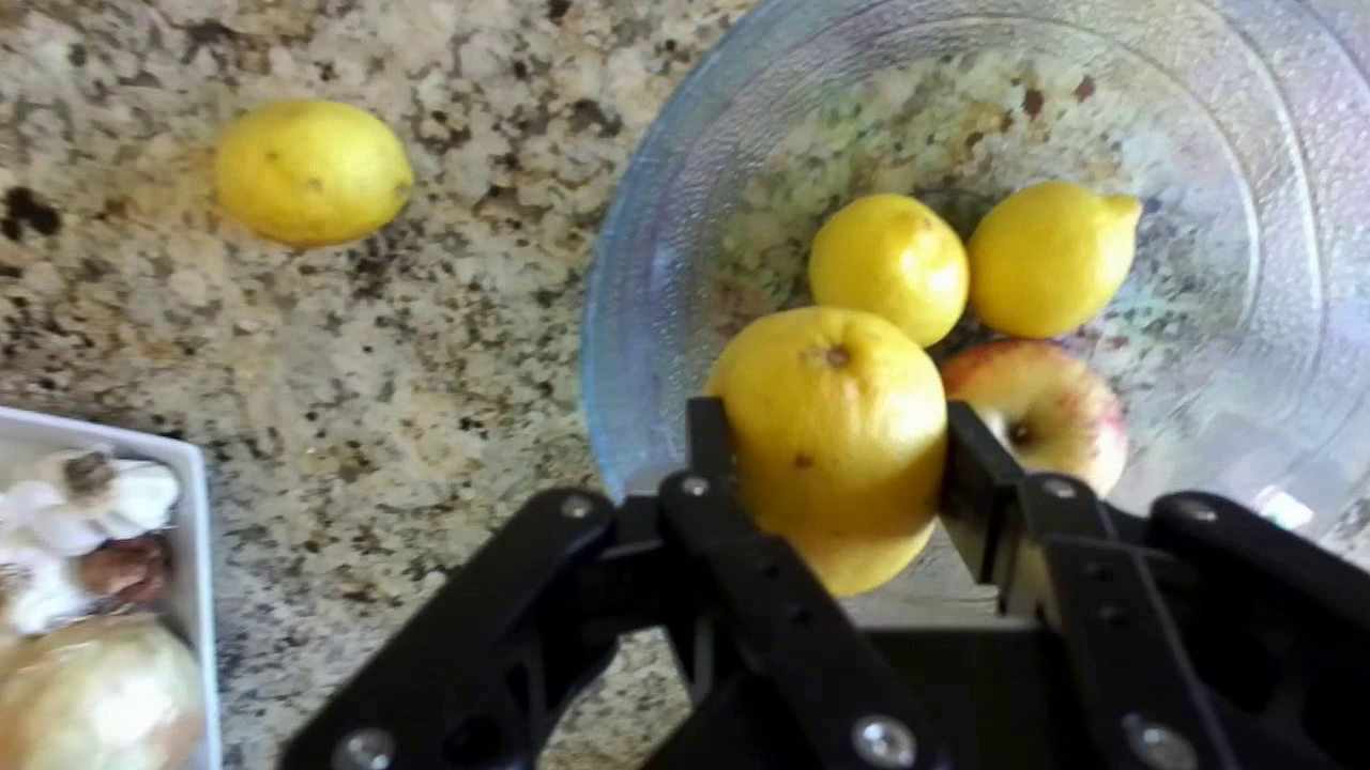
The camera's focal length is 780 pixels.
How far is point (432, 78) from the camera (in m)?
0.323
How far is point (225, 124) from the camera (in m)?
0.331
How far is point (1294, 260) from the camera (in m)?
0.351
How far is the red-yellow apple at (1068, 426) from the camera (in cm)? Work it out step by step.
Actual size ≈ 7.3 cm
Edges: (978, 346), (1121, 473)
Size in the image = √((1121 - 978)² + (473 - 346)²) = 191 px
Distance = focal length × actual size / size in the image = 780 × 7.3 / 191 = 29.8 cm
